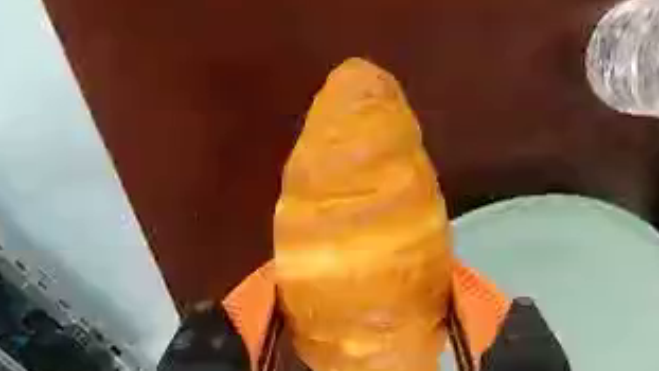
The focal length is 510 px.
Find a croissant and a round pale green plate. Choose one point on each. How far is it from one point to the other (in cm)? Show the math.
Croissant: pixel (359, 223), depth ≈ 16.0 cm
Round pale green plate: pixel (609, 283), depth ≈ 32.0 cm
Offset across the image ≈ 16.2 cm
Depth offset = 32.0 - 16.0 = 16.0 cm
Total distance = sqrt(offset across the image^2 + depth offset^2) = sqrt(16.2^2 + 16.0^2) = 22.8 cm
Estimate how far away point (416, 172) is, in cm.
16.4
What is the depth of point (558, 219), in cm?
29.5
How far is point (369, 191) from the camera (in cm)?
16.0
